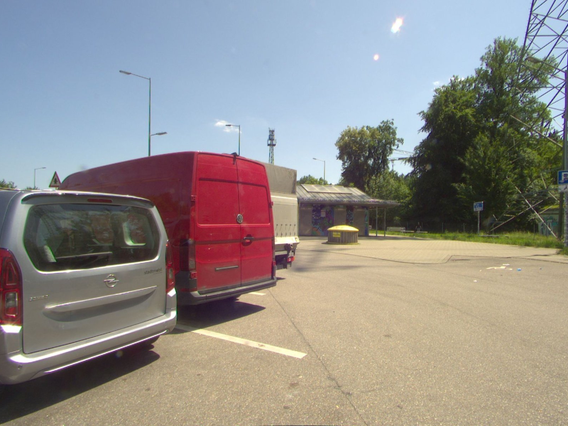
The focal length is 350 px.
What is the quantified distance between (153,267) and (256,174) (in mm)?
2653

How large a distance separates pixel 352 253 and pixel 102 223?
14.1 metres

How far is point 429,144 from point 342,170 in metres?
17.8

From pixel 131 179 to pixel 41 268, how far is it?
3221mm

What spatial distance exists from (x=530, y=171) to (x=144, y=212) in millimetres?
59696

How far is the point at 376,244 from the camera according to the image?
21.4 m

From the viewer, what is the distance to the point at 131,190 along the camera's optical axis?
5908 millimetres

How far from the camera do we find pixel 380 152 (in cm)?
6186

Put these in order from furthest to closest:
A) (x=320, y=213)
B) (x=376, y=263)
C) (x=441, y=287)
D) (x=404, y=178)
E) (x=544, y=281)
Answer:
(x=404, y=178)
(x=320, y=213)
(x=376, y=263)
(x=544, y=281)
(x=441, y=287)

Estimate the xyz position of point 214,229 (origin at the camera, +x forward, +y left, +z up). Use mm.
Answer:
(5170, 1018, -228)

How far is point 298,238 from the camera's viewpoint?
31.4 feet

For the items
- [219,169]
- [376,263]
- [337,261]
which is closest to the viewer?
[219,169]

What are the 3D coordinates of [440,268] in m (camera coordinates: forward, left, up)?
(11.22, -5.15, -1.76)

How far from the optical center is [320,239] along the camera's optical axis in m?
24.8

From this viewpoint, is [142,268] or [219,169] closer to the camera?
[142,268]

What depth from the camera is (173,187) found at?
17.1 ft

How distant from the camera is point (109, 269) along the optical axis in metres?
3.33

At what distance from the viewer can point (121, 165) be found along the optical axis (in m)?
6.26

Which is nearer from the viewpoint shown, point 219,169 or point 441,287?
point 219,169

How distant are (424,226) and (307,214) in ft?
113

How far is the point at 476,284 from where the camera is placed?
8.13 metres

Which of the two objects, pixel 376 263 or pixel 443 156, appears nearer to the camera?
pixel 376 263

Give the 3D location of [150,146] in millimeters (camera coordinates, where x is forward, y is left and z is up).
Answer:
(27743, 10407, 4954)
